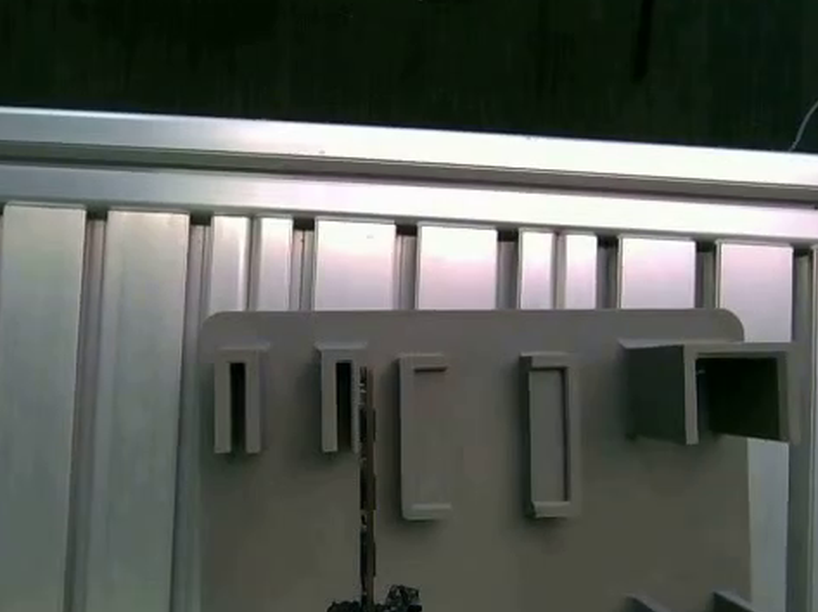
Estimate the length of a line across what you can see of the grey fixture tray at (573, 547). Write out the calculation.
True span ≈ 20.7 cm
Edges: (202, 525), (748, 521)
Apparent span = sqrt((748 - 202)^2 + (525 - 521)^2) = 546 px
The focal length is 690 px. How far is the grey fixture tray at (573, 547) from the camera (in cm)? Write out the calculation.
Depth = focal length * true span / apparent span = 690 * 20.7 / 546 = 26.2 cm
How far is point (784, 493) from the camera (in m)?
0.27
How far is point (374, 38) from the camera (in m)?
1.09
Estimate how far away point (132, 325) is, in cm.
25.9
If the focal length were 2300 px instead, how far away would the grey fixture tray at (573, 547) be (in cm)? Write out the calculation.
Depth = focal length * true span / apparent span = 2300 * 20.7 / 546 = 87.2 cm
